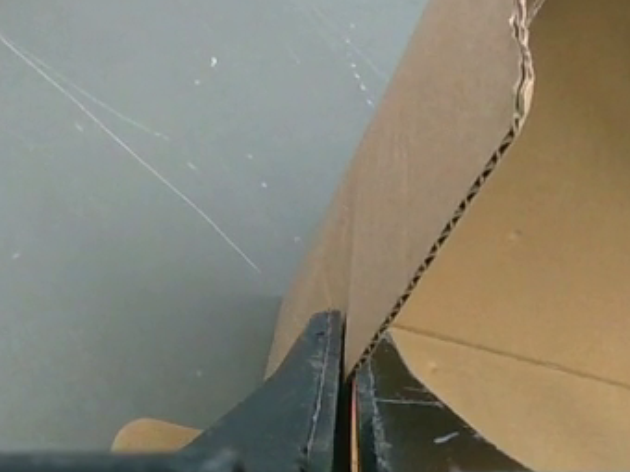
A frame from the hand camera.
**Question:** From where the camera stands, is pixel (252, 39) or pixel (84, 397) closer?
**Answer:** Pixel (84, 397)

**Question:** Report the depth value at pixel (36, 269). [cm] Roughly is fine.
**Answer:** 25 cm

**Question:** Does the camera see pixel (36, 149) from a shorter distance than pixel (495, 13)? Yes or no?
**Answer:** No

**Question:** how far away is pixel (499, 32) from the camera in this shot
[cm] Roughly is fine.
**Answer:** 10 cm

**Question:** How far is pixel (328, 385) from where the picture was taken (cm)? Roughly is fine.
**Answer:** 10 cm

